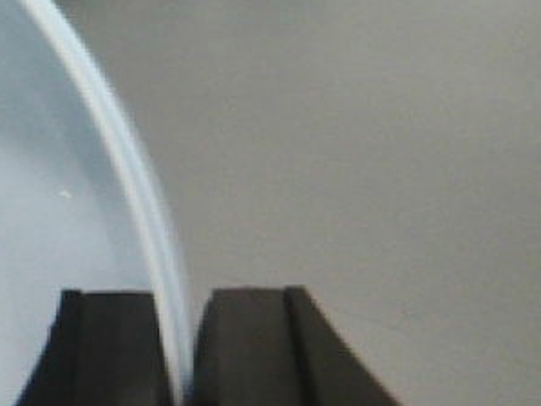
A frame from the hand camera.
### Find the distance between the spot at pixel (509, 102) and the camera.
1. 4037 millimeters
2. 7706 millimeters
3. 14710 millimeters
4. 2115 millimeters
4. 2115 millimeters

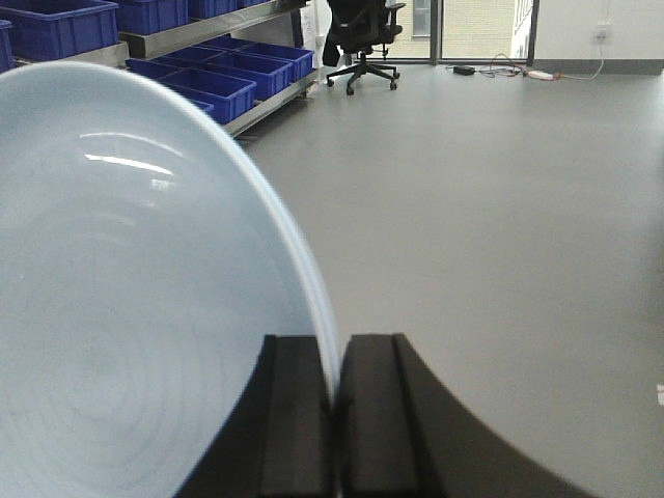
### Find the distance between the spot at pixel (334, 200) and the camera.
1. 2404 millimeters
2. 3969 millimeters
1. 2404 millimeters

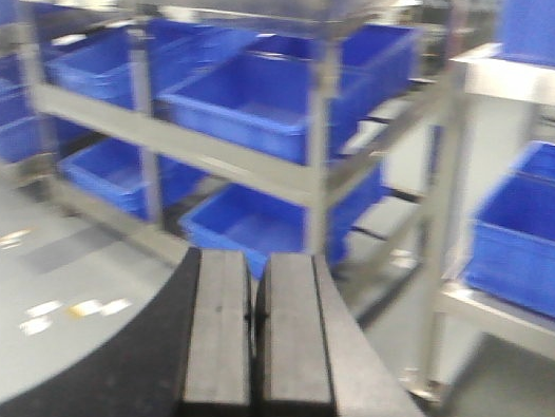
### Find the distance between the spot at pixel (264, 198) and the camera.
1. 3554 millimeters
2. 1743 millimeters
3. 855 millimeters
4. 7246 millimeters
2. 1743 millimeters

